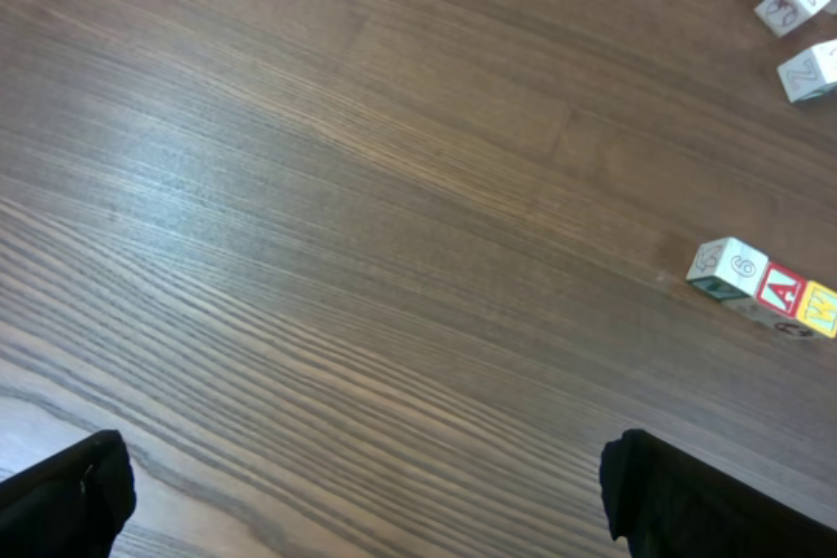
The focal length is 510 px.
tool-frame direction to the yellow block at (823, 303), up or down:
down
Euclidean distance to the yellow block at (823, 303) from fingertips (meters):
0.378
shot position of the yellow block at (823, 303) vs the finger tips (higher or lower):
higher
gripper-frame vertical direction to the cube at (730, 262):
down
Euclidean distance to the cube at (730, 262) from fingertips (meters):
0.334
